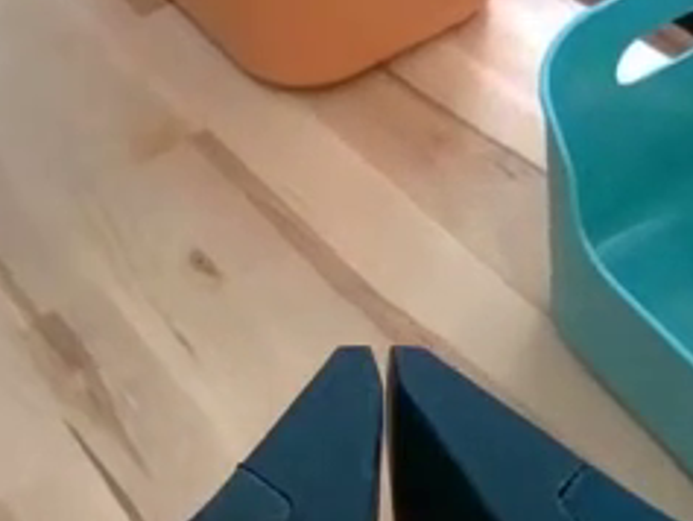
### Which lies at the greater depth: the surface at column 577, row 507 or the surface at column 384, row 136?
The surface at column 384, row 136, it's more distant.

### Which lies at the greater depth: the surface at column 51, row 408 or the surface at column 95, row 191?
The surface at column 95, row 191, it's more distant.

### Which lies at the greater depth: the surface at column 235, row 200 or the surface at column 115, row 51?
The surface at column 115, row 51, it's more distant.

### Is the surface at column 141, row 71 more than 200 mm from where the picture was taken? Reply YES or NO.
YES

